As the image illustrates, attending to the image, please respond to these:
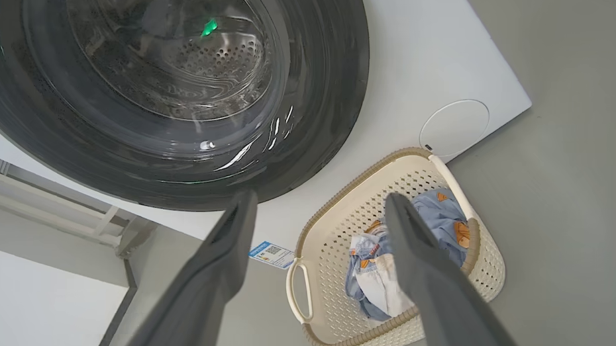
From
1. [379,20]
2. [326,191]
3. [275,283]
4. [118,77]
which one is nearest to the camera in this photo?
[379,20]

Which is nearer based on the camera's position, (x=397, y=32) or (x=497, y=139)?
(x=397, y=32)

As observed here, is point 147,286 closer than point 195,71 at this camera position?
No

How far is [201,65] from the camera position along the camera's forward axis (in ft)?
1.47

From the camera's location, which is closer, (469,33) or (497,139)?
(469,33)

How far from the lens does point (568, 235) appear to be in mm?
396

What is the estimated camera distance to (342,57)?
1.178 ft

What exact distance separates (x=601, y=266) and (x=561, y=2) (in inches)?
18.02

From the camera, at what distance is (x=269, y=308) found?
2.548 feet

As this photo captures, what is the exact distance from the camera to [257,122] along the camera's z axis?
1.570ft

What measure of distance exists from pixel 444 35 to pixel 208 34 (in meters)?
0.30

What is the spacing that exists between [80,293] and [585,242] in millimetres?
1822

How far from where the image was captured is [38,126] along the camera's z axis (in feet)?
1.40

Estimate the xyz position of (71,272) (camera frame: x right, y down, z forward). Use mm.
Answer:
(-1046, 443, 1479)

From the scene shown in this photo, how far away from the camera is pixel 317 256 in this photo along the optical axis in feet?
1.89

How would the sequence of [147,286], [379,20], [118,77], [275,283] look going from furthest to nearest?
1. [147,286]
2. [275,283]
3. [118,77]
4. [379,20]

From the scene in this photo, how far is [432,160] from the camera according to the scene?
42.3 centimetres

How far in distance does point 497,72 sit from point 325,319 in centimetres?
43.0

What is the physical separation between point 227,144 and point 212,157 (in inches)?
1.19

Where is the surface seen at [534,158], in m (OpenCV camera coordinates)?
(0.327, -0.021, 0.467)

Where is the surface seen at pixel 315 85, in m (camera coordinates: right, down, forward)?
(0.010, -0.106, 0.392)

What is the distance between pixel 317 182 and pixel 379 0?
0.30 m

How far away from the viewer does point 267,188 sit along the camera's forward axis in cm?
51.3
